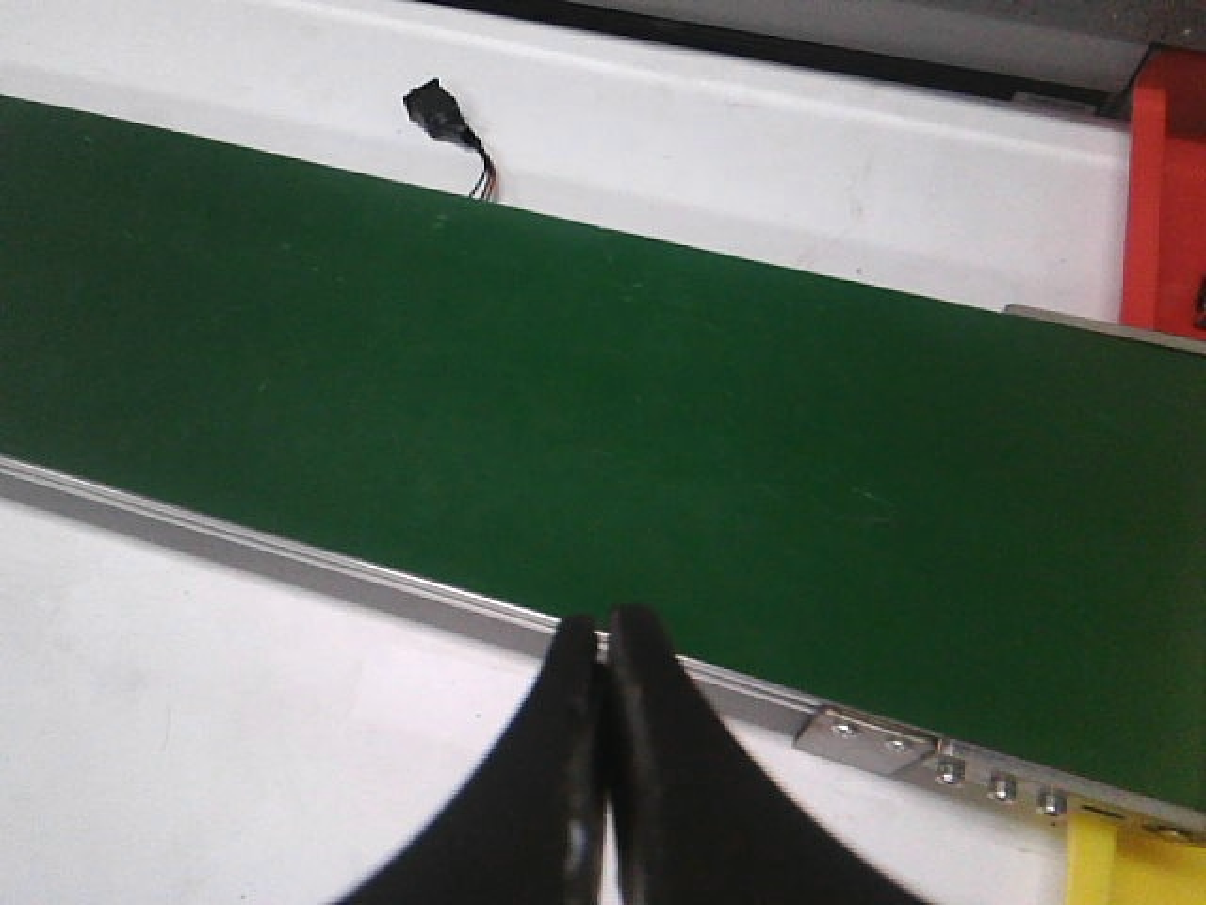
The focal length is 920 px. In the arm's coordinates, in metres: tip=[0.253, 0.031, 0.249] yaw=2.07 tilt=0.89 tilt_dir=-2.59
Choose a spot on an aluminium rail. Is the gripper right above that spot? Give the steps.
Aluminium rail: at (342, 566)
Where the gripper would land: (653, 840)
Error right in the picture ≈ -0.095 m
Error up in the picture ≈ 0.083 m
Picture right, in the arm's axes = (cos(yaw), sin(yaw)) = (cos(2.07), sin(2.07)) = (-0.479, 0.878)
Picture up, in the arm's axes = (-sin(yaw), cos(yaw)) = (-0.878, -0.479)
Move = error right × picture right + error up × picture up = -0.095 × (-0.479, 0.878) + 0.083 × (-0.878, -0.479) = (-0.027, -0.123) m
Goal = tip + move = (0.253, 0.031) + (-0.027, -0.123) = (0.226, -0.092) m
Distance to move = √((-0.027)² + (-0.123)²) = 0.126 m
Lined up (within 0.02 m)? 0.126 ≥ 0.02, so no
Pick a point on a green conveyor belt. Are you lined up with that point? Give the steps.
Green conveyor belt: at (568, 378)
Where the gripper would land: (653, 840)
Error right in the picture ≈ -0.021 m
Error up in the picture ≈ 0.145 m
Picture right, in the arm's axes = (cos(yaw), sin(yaw)) = (cos(2.07), sin(2.07)) = (-0.479, 0.878)
Picture up, in the arm's axes = (-sin(yaw), cos(yaw)) = (-0.878, -0.479)
Move = error right × picture right + error up × picture up = -0.021 × (-0.479, 0.878) + 0.145 × (-0.878, -0.479) = (-0.117, -0.088) m
Goal = tip + move = (0.253, 0.031) + (-0.117, -0.088) = (0.136, -0.057) m
Distance to move = √((-0.117)² + (-0.088)²) = 0.146 m
Lined up (within 0.02 m)? 0.146 ≥ 0.02, so no
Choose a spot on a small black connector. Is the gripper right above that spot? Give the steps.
Small black connector: at (436, 108)
Where the gripper would land: (653, 840)
Error right in the picture ≈ -0.089 m
Error up in the picture ≈ 0.333 m
Picture right, in the arm's axes = (cos(yaw), sin(yaw)) = (cos(2.07), sin(2.07)) = (-0.479, 0.878)
Picture up, in the arm's axes = (-sin(yaw), cos(yaw)) = (-0.878, -0.479)
Move = error right × picture right + error up × picture up = -0.089 × (-0.479, 0.878) + 0.333 × (-0.878, -0.479) = (-0.250, -0.238) m
Goal = tip + move = (0.253, 0.031) + (-0.250, -0.238) = (0.003, -0.207) m
Distance to move = √((-0.250)² + (-0.238)²) = 0.345 m
Lined up (within 0.02 m)? 0.345 ≥ 0.02, so no
